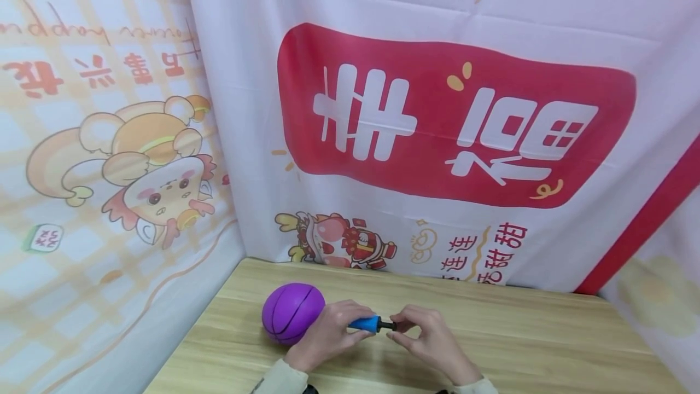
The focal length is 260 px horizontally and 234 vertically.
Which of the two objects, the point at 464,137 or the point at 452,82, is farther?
the point at 464,137

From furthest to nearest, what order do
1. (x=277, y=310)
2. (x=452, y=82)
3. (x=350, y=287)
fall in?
1. (x=350, y=287)
2. (x=277, y=310)
3. (x=452, y=82)

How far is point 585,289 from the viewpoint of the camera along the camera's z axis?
2.309 feet

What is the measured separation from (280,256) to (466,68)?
0.68 meters

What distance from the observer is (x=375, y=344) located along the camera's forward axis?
1.873ft

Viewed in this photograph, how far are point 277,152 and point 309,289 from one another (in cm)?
34.8

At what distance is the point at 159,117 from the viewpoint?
0.60m

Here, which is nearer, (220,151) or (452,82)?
(452,82)

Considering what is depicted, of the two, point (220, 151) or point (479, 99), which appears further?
point (220, 151)

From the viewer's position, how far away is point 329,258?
76.4 centimetres

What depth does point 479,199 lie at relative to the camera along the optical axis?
1.929 ft

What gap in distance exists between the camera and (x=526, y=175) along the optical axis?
1.784 ft

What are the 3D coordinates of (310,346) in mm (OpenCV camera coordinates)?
(-75, 277, 436)

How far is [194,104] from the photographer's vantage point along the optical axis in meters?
0.52

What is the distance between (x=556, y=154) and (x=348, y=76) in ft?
1.41

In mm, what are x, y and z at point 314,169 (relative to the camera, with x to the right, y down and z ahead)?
(-95, -69, 606)

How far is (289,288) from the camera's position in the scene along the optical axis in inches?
21.58

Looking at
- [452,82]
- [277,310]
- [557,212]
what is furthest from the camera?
[557,212]

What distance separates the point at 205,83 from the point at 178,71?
0.179 ft

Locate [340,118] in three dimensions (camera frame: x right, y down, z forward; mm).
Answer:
(-29, -173, 523)

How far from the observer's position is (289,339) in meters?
0.51

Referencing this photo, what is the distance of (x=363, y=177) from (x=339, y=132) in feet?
0.39

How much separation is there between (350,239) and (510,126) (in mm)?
472
